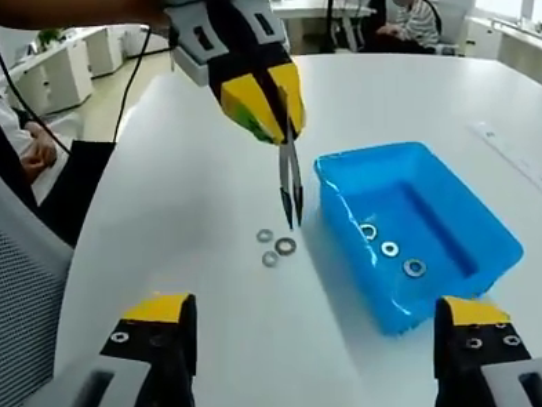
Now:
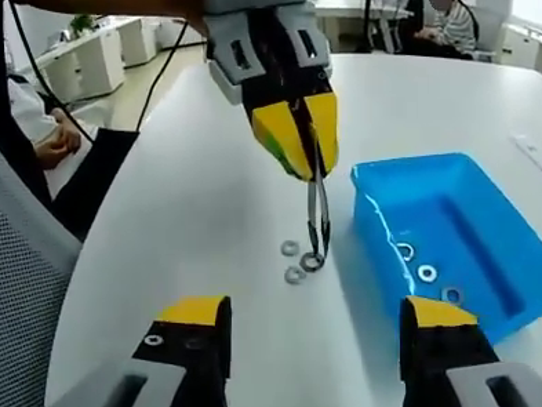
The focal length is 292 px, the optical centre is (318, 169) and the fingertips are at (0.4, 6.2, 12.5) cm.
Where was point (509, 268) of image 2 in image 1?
[465, 239]
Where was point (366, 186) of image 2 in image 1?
[328, 175]
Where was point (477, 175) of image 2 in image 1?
[433, 162]
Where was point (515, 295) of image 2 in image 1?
[471, 263]
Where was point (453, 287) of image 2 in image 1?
[414, 260]
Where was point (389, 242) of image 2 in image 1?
[353, 223]
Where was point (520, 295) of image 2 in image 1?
[475, 262]
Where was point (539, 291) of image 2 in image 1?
[493, 258]
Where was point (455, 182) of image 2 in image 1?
[413, 169]
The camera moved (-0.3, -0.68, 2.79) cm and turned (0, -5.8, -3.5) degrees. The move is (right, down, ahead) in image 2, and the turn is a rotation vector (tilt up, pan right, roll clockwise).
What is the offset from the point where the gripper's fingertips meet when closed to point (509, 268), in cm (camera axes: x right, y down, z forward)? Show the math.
Match in image 1: (465, 239)
Lens distortion: too large to triangulate
Depth by eye ≈ 19.2 cm
Right of the camera ≈ 15.6 cm
Down from the camera ≈ 8.1 cm
From the fingertips = (right, down, depth) - fingertips = (15.6, 8.1, 19.2) - (0.4, 6.2, 12.5) = (15.2, 1.9, 6.7) cm
Would closing now pinch that exact spot? no
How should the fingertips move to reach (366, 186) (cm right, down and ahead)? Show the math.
Match in image 1: (328, 175)
Lens distortion: small
Without the rotation = (328, 175) rotated by (0, 5.8, 3.5) degrees = (357, 177)
Parallax in x = 357 - 366 = -9 px, too small to triangulate
Depth by eye ≈ 24.7 cm
Right of the camera = (x - centre x) × depth / focal length = (366 - 318) × 24.7 / 292 = 4.1 cm
Down from the camera = (y - centre y) × depth / focal length = (186 - 169) × 24.7 / 292 = 1.4 cm
From the fingertips = (right, down, depth) - fingertips = (4.1, 1.4, 24.7) - (0.4, 6.2, 12.5) = (3.7, -4.8, 12.2) cm
Would closing now pinch that exact spot? no
